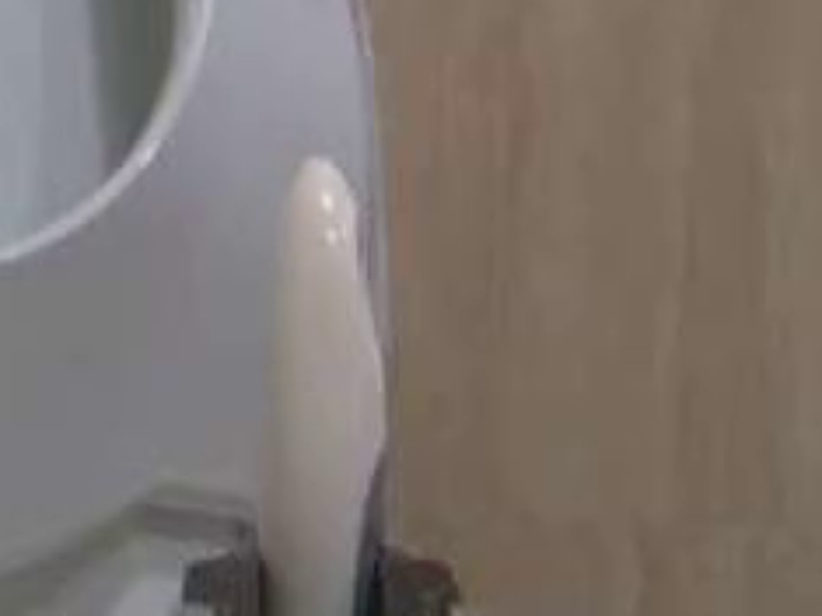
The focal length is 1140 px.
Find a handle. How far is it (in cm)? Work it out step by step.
Location: (323, 400)
Edges: (275, 438), (387, 445)
Size in pixels = sqrt((387 - 275)**2 + (445 - 438)**2) = 112 px
Physical size ~ 1.8 cm
Distance = focal length * physical size / size in pixels = 1140 * 1.8 / 112 = 18.3 cm
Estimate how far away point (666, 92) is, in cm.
69.4
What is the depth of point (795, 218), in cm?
62.8
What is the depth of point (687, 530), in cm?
63.9
